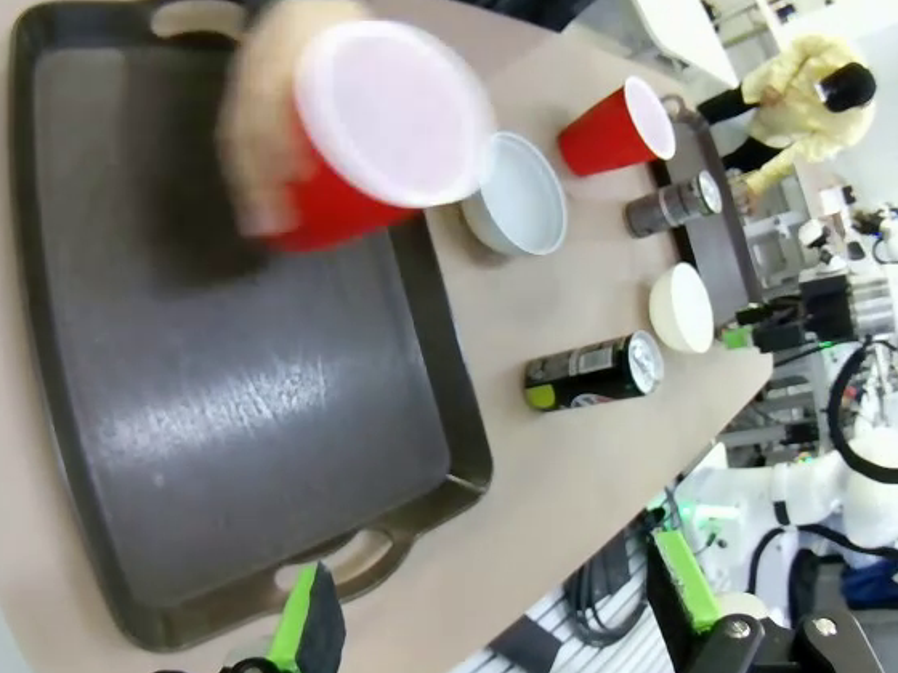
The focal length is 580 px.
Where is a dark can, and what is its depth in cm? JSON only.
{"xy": [616, 369], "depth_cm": 43.6}
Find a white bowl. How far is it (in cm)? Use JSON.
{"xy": [517, 212], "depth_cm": 56.0}
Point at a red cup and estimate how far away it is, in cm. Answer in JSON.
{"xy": [627, 128], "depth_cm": 55.9}
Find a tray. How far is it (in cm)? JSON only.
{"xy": [257, 407], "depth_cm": 36.1}
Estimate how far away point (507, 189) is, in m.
0.554
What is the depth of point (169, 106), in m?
0.349
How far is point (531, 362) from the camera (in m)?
0.532
